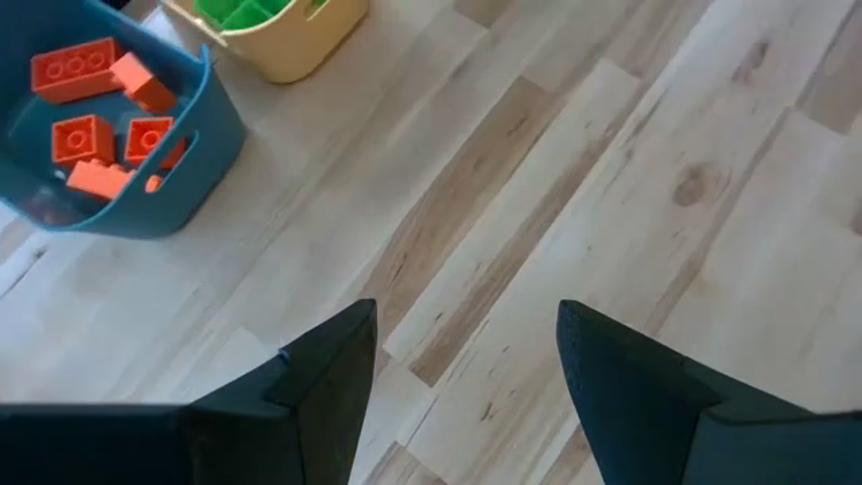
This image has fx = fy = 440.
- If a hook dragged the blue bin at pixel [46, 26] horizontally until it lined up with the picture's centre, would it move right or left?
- Right
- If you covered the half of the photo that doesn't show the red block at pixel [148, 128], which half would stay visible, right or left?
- Left
